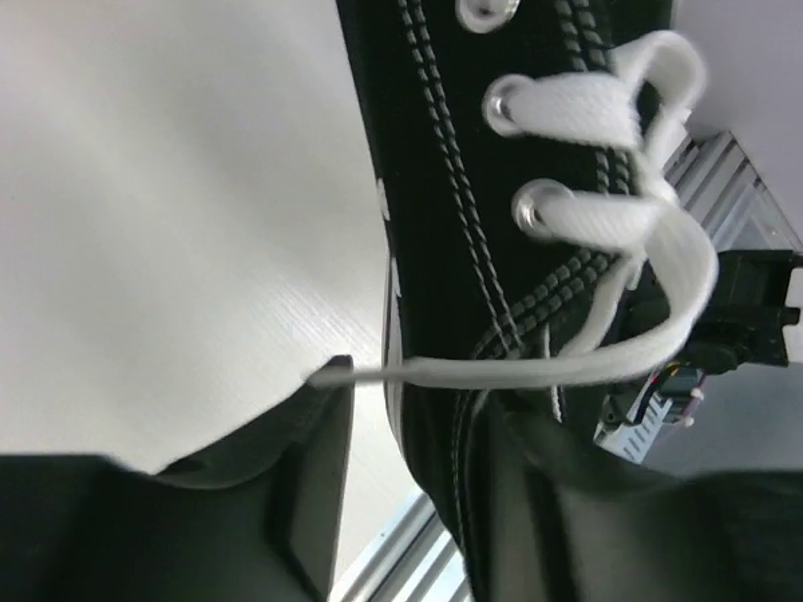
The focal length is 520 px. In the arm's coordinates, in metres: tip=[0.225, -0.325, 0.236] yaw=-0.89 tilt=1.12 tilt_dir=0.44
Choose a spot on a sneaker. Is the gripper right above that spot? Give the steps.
Sneaker: at (522, 273)
Going straight down, the gripper lands at: (263, 389)
Offset right in the image ~ 0.008 m
Offset up in the image ~ 0.019 m
Image right, in the arm's axes = (cos(yaw), sin(yaw)) = (cos(-0.89), sin(-0.89)) = (0.629, -0.777)
Image up, in the arm's axes = (-sin(yaw), cos(yaw)) = (0.777, 0.629)
Move = offset right * image right + offset up * image up = 0.008 * (0.629, -0.777) + 0.019 * (0.777, 0.629) = (0.020, 0.006) m
New position = tip + move = (0.225, -0.325) + (0.020, 0.006) = (0.245, -0.319) m
Distance to move = sqrt(0.020**2 + 0.006**2) = 0.021 m
Lined up (within 0.02 m)? 0.021 >= 0.02, so no
